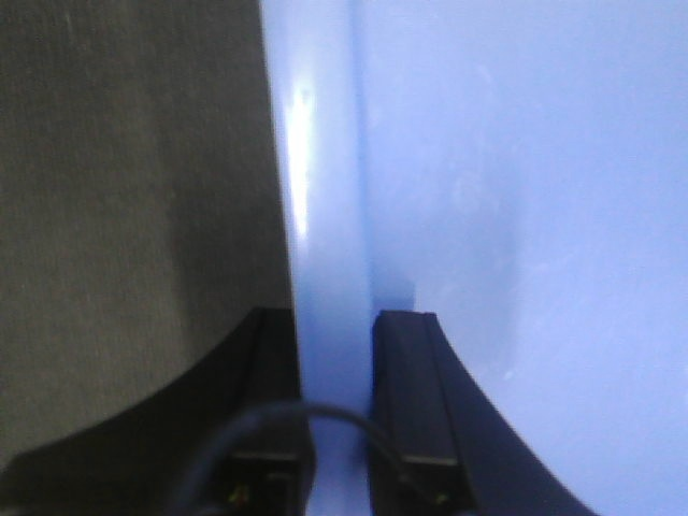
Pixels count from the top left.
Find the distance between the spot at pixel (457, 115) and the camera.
13.7 centimeters

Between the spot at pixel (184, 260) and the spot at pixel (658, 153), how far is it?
18.0 centimeters

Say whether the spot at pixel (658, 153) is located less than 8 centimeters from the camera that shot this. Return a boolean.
false

